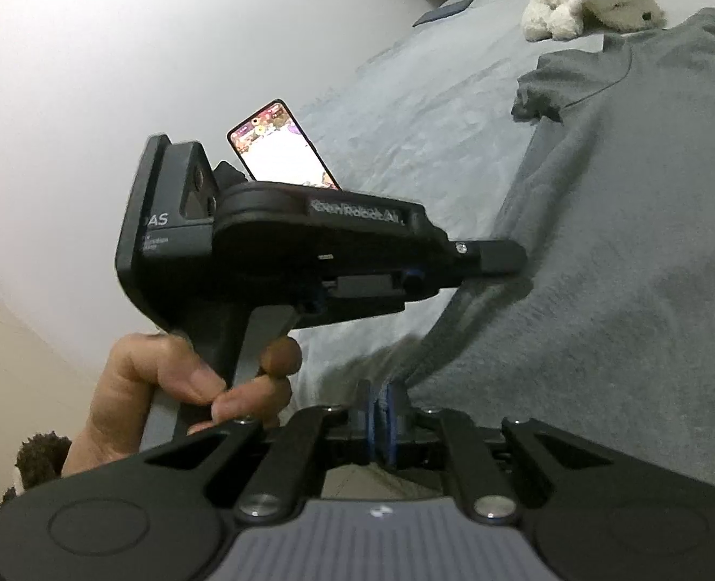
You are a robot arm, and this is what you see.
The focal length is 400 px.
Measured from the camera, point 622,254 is 196 millimetres away.
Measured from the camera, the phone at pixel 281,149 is 401 millimetres away.
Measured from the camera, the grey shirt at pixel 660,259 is 176 millimetres away.
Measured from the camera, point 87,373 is 1274 millimetres away.
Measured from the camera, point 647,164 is 227 millimetres away.
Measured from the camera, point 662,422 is 127 millimetres away.
